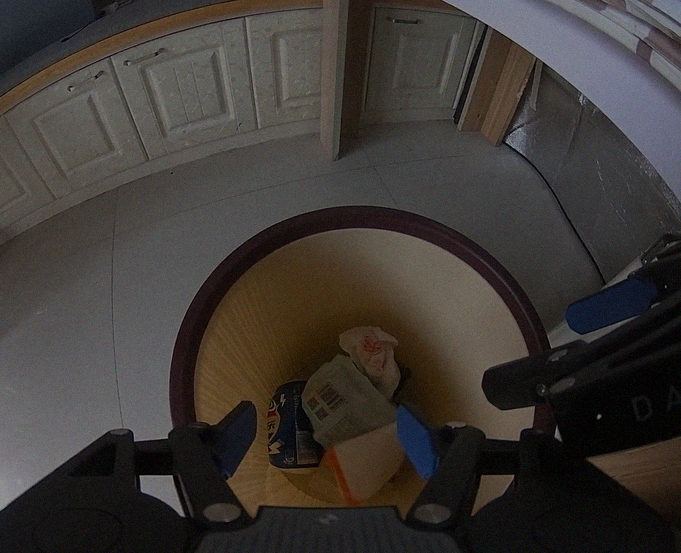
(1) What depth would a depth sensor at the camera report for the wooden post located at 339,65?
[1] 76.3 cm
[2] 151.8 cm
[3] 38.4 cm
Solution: 1
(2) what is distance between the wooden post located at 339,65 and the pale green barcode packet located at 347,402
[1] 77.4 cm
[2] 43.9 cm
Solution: 1
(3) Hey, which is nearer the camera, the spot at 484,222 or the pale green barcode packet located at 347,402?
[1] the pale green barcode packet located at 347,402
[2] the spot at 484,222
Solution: 1
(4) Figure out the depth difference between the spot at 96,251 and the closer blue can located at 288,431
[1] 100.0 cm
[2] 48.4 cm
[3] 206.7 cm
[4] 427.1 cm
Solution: 2
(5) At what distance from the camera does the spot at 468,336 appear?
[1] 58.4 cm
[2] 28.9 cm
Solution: 2
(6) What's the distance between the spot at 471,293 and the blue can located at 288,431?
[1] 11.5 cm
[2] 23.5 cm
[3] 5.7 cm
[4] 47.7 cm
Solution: 2
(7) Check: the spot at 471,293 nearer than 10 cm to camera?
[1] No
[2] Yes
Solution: 1
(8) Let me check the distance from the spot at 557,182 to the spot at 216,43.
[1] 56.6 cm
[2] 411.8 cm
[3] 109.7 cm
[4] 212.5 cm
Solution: 3
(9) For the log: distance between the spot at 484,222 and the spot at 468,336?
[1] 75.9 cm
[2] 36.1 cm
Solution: 1
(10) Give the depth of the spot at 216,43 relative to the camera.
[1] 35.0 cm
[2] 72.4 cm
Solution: 2
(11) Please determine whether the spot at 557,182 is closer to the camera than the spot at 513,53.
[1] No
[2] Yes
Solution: 1
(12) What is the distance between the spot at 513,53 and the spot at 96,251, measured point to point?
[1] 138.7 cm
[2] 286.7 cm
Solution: 1
